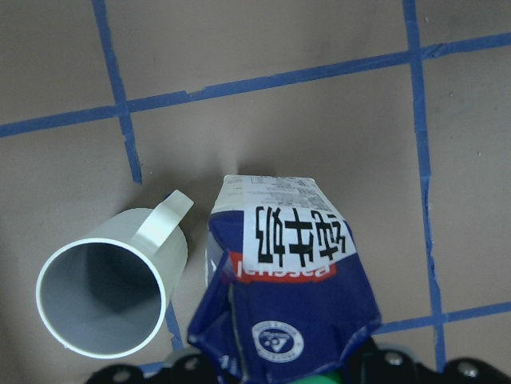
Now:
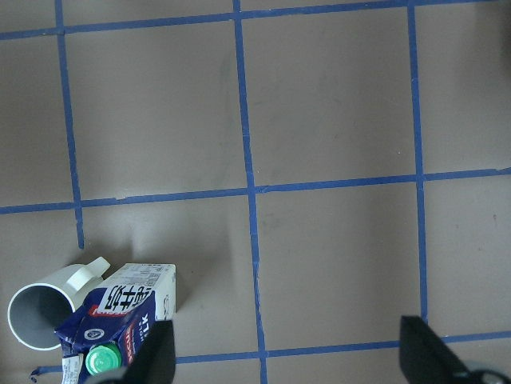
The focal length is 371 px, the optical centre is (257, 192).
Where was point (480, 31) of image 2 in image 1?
out of view
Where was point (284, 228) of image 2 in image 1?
[471, 115]
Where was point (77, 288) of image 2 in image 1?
[156, 242]
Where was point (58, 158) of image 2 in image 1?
[80, 30]
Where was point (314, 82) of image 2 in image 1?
out of view
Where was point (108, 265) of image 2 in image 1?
[190, 202]
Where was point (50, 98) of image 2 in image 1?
out of view
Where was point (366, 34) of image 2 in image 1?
out of view
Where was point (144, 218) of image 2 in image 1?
[238, 122]
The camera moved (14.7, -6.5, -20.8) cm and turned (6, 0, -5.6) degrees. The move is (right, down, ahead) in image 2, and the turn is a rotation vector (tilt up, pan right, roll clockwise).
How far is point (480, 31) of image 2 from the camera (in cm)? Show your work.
Match in image 1: out of view, so can't triangulate
Estimated depth ≈ 50.9 cm
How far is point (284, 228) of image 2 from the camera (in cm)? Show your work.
Match in image 1: (471, 115)
Lens distortion: small
Corrected for the turn = (471, 115) rotated by (-6, 0, 5.6) degrees = (473, 176)
Disparity in x = 473 - 284 = 189 px
Pixels from centre = 473 - 257 = 216 px
Depth = (focal length * move right - pixels from centre * move ahead) / disparity = (371 * 14.7 - 216 * (-20.8)) / 189 = (5453.7 - (-4492.8)) / 189 = 9946.5 / 189 = 52.6 cm
